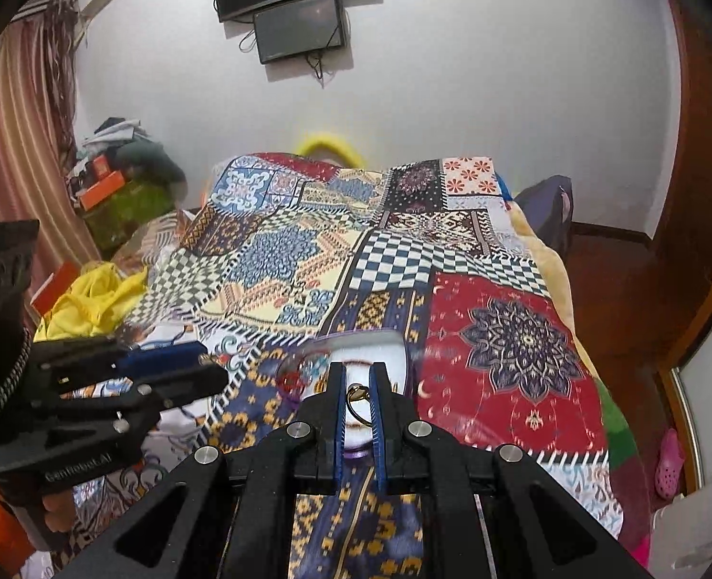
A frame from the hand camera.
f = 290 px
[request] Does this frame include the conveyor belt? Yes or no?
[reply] No
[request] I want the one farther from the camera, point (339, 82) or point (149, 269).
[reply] Point (339, 82) is further.
